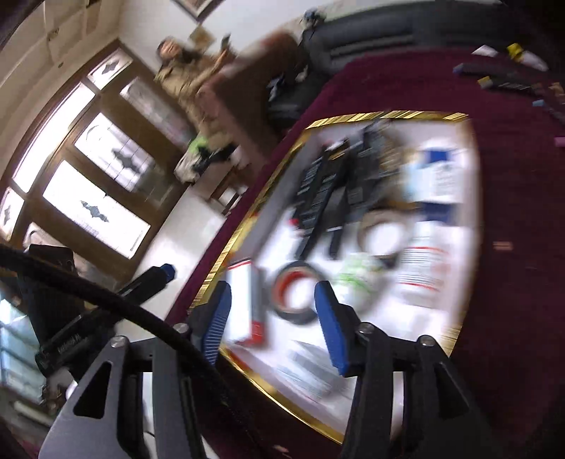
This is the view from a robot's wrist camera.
**whether the point at (308, 111) is farther from the viewer than the point at (155, 105)**
no

**Please report the distance between the lens and the point at (451, 281). [millimeters]**
105

**Find the difference in distance from the camera, the point at (168, 142) versus the point at (258, 124). [millimeters]**
1324

